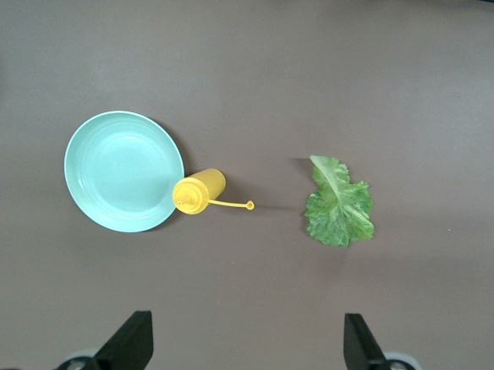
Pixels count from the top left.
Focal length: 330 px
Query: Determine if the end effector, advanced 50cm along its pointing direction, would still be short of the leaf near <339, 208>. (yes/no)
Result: no
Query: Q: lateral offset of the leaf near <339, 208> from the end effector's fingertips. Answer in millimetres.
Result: right 124
